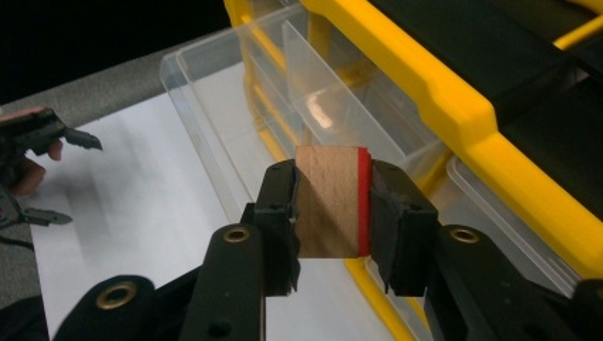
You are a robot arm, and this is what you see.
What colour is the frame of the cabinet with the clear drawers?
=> The cabinet frame is yellow.
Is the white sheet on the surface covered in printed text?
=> No, the visible part of the white sheet is blank.
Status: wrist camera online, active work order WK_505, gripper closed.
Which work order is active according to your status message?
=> WK_505
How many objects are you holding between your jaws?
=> I am holding one object between my jaws.
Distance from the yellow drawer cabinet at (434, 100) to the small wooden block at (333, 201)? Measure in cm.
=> 6.6
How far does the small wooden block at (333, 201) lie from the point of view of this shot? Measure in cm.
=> 9.7
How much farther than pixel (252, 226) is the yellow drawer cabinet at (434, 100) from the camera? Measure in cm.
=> 5.3
